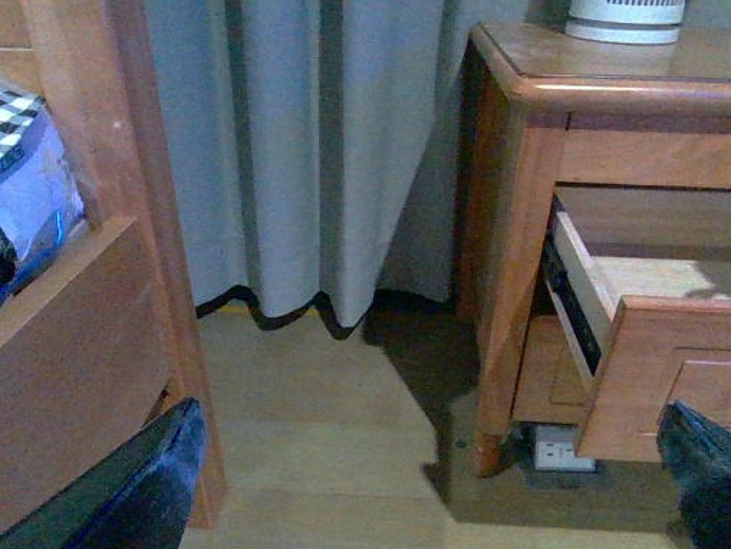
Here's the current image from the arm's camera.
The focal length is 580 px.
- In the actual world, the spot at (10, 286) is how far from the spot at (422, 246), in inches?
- Roughly 27.3in
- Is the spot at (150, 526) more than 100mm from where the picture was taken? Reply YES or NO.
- NO
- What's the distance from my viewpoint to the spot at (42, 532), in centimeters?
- Roughly 6.7cm
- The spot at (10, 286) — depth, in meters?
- Roughly 0.348m
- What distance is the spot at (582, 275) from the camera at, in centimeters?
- Roughly 42.7cm
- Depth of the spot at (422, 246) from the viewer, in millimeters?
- Roughly 966mm
